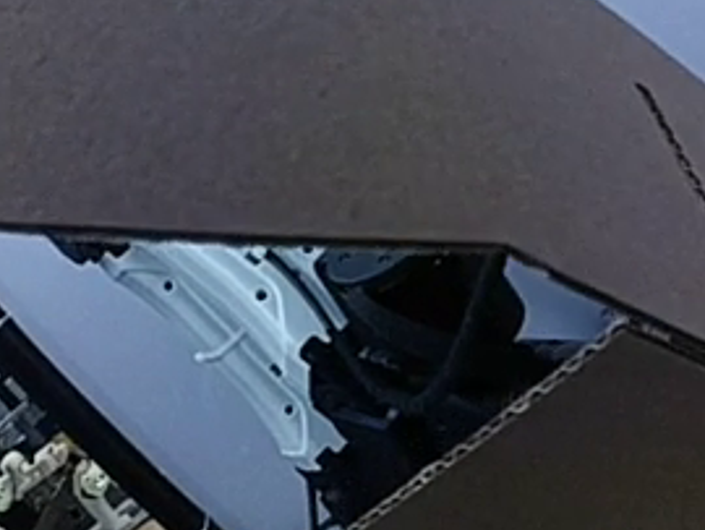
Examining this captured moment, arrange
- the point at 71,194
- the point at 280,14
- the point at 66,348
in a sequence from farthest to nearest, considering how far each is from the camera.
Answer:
the point at 66,348
the point at 280,14
the point at 71,194

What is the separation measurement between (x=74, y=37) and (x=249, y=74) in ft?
0.060

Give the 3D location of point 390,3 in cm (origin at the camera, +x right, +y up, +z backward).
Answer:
(0.5, 3.3, -10.9)

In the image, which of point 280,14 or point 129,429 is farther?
point 129,429

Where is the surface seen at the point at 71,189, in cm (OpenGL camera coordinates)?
(-2.4, 0.6, -7.3)

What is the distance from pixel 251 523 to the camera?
34.51 inches

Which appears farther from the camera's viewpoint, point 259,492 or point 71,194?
point 259,492

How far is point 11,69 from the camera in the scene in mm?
79

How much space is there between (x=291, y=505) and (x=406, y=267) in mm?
595

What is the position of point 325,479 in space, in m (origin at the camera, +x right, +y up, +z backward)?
(-0.019, -0.138, -0.570)

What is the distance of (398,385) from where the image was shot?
38.6cm

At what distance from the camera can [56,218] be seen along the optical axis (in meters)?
0.071

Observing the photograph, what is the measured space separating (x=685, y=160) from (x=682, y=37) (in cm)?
66.9

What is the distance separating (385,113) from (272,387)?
0.463 meters

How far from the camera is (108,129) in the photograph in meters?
0.078

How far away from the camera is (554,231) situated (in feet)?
0.306

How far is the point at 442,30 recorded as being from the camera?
11.1 cm

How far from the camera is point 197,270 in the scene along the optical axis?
470 millimetres

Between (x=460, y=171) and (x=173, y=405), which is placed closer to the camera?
(x=460, y=171)

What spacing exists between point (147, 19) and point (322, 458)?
47.2 cm

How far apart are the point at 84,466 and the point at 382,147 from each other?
50.59 inches

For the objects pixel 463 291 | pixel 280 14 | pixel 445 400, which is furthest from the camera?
pixel 445 400

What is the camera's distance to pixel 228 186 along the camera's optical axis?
78mm
